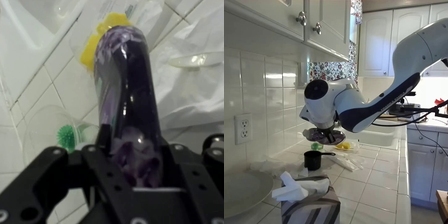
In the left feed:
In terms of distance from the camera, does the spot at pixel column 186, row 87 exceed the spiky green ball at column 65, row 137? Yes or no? No.
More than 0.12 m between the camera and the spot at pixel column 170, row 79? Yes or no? Yes.
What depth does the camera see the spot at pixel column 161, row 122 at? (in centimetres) Depth: 27.6 cm.
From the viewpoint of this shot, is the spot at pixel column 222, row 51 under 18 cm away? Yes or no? No.
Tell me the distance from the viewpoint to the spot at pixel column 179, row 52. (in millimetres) The camera is 279 mm from the spot at pixel column 179, row 52.
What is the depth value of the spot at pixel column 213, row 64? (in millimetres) Approximately 261 mm.
